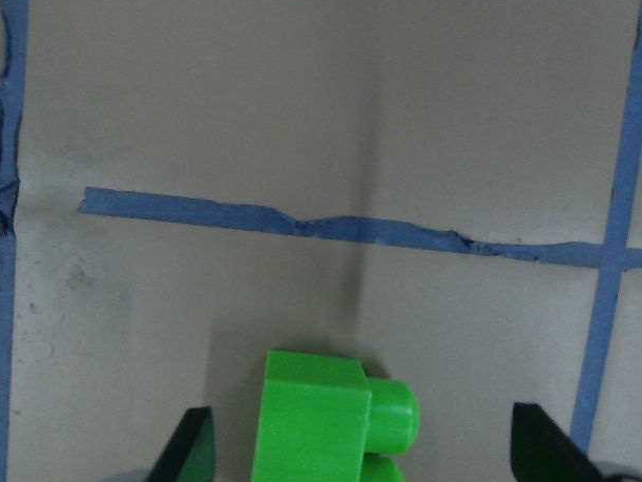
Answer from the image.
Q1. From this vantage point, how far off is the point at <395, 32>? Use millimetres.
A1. I'd estimate 185 mm.

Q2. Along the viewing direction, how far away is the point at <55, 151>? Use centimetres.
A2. Approximately 18.3 cm.

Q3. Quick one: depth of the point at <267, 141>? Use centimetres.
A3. It's roughly 18.7 cm from the lens.

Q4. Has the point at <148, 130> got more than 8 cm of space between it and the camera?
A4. Yes

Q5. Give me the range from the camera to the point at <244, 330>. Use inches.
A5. It's 7.7 in away.

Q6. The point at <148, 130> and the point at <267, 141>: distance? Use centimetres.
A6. I'd say 4.4 cm.

